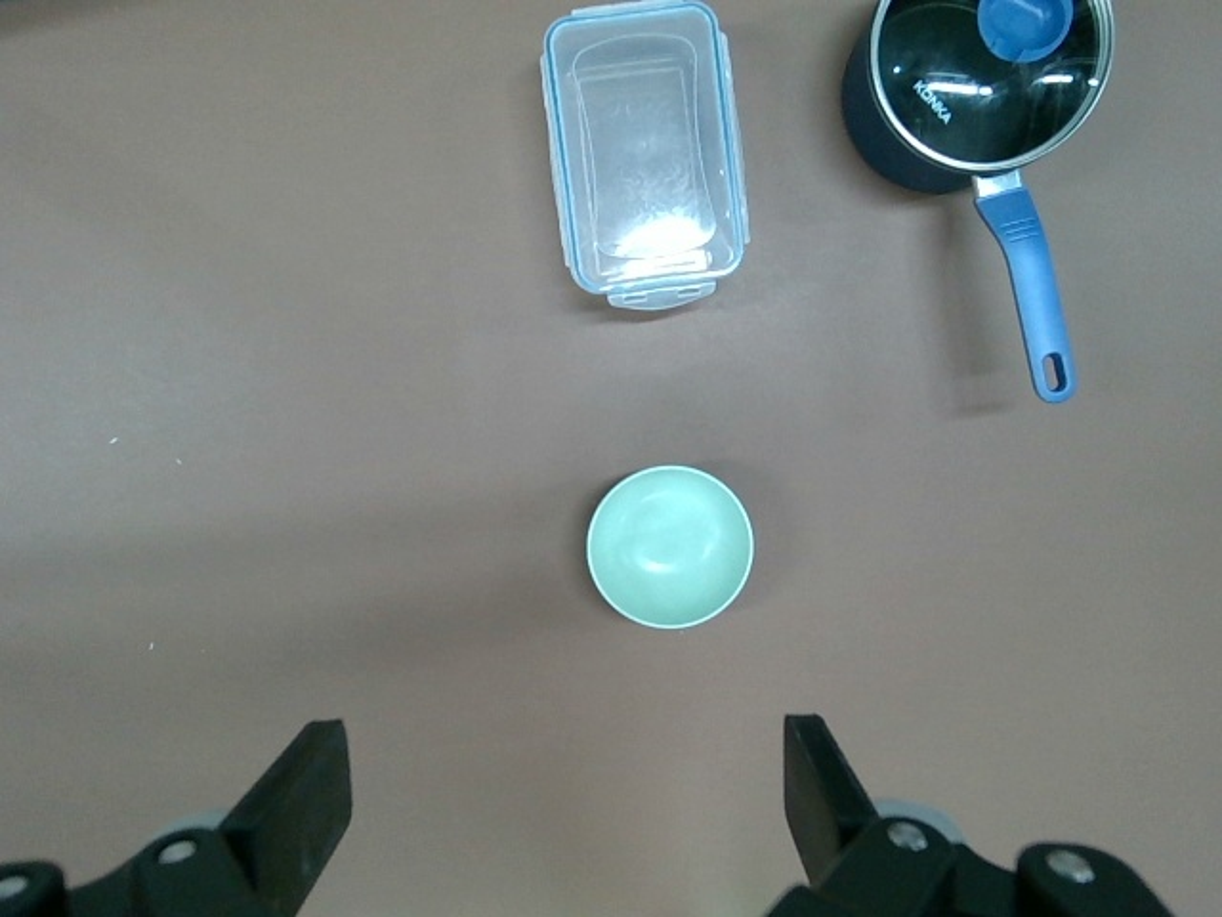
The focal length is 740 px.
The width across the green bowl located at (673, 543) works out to 14.0cm.
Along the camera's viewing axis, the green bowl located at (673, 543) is 64.7cm out.
